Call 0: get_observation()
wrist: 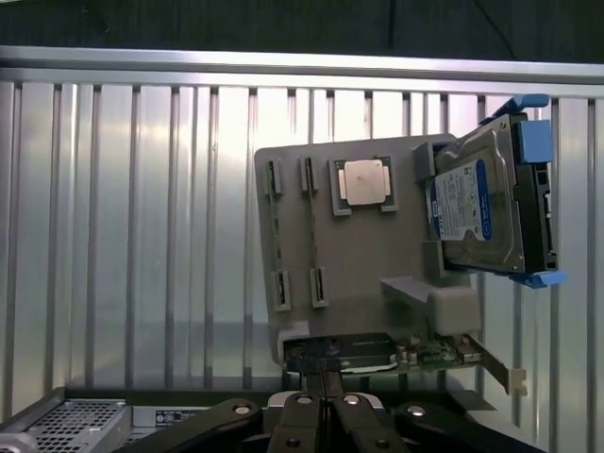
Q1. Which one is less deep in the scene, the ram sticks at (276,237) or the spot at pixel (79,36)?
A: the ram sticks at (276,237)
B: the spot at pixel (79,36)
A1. A: the ram sticks at (276,237)

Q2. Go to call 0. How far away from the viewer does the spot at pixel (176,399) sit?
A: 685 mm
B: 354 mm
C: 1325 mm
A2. B: 354 mm

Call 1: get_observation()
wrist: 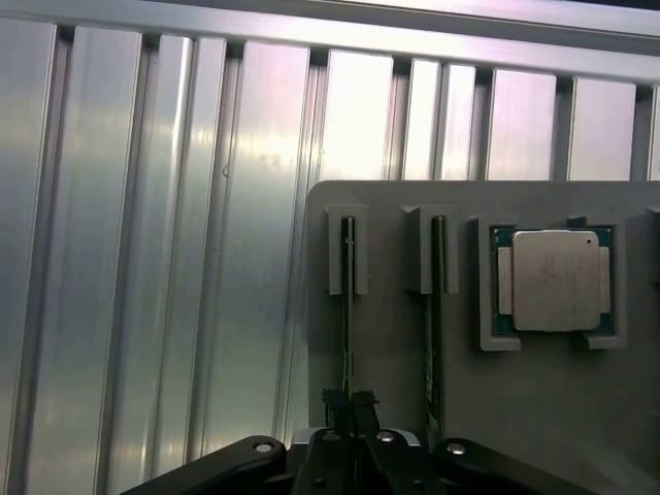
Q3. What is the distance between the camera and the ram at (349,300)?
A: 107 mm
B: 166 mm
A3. B: 166 mm

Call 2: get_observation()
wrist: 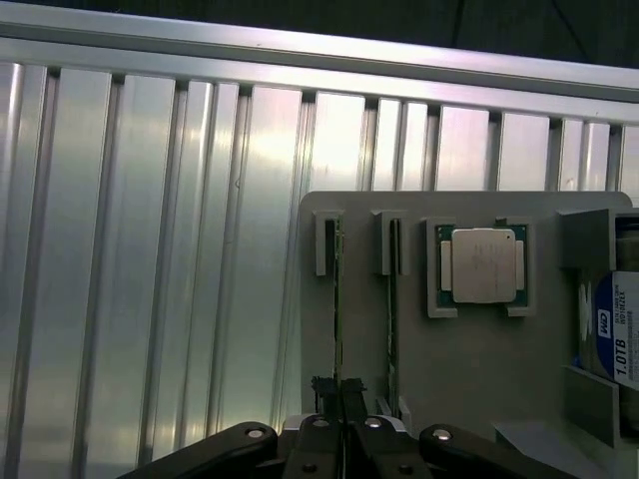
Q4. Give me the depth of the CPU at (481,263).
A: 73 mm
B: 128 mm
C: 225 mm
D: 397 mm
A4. C: 225 mm

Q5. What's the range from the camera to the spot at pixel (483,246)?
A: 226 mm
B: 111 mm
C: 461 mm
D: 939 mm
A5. A: 226 mm

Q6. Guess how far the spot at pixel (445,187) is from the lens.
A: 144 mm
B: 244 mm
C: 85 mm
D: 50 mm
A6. B: 244 mm

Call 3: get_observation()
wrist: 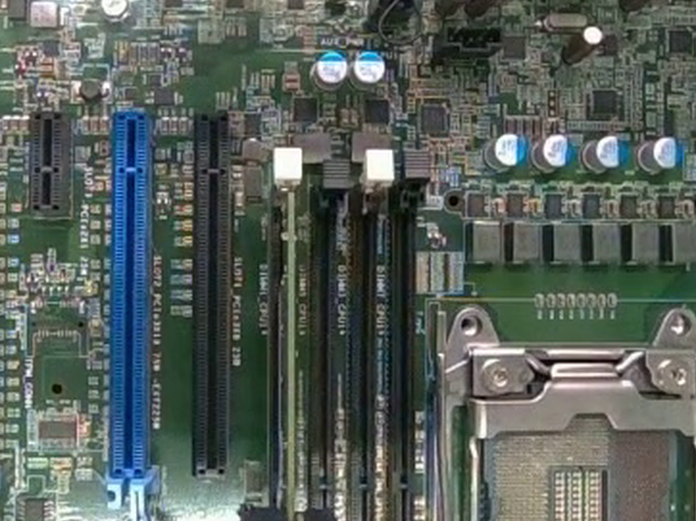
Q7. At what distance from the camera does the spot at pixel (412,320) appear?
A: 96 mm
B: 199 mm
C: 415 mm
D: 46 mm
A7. B: 199 mm

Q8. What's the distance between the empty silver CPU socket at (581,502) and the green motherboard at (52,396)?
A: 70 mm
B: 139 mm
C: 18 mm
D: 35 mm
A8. B: 139 mm

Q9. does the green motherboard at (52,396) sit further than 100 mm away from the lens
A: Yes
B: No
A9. A: Yes

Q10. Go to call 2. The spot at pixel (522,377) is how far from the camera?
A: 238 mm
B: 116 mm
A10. A: 238 mm

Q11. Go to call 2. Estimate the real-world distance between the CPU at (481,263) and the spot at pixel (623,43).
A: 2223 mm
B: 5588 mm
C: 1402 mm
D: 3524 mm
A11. C: 1402 mm

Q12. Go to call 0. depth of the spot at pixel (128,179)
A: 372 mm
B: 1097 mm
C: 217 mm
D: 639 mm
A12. A: 372 mm

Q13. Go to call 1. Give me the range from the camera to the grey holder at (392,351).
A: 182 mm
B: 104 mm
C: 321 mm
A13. A: 182 mm

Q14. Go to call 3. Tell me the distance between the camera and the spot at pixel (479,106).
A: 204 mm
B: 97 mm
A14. A: 204 mm

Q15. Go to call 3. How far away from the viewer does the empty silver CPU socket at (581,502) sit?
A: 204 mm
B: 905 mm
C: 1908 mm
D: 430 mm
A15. A: 204 mm

